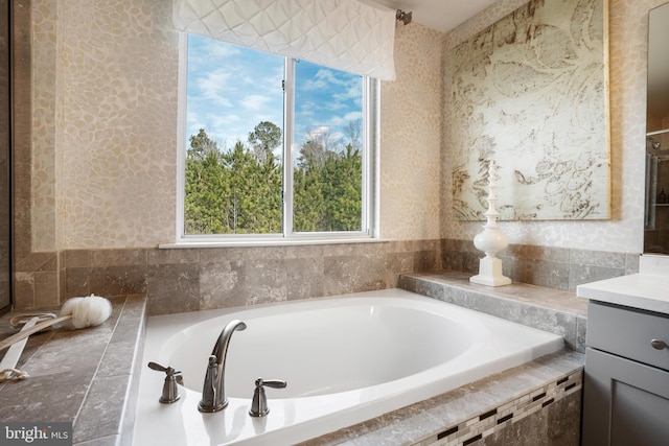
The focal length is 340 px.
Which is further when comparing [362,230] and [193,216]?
[362,230]

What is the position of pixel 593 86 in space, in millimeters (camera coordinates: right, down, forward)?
(1381, -731, 1793)

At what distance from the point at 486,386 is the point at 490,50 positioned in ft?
7.23

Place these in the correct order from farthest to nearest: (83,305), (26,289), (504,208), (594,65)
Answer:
(504,208) > (594,65) > (26,289) > (83,305)

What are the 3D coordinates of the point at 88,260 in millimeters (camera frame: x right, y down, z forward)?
(-1193, 182, 1627)

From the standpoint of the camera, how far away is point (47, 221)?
1.47m

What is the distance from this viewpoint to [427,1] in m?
2.32

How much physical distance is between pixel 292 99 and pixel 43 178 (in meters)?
1.37

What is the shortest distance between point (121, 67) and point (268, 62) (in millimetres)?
833

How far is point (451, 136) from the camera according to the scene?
2.66 metres

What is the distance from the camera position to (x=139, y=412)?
885 mm

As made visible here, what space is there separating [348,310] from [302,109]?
1350 millimetres

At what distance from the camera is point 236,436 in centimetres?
79

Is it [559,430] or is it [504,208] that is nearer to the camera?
[559,430]

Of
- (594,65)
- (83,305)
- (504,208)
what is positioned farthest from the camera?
(504,208)

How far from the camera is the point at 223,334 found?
3.28ft

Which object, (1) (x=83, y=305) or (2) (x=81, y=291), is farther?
(2) (x=81, y=291)

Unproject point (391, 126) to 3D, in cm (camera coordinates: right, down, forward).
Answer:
(42, -71, 248)

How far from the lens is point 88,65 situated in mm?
1604

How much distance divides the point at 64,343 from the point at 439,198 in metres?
2.48

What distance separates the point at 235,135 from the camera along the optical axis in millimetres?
2059

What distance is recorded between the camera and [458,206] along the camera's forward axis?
258 centimetres

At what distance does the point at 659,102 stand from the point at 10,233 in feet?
9.64
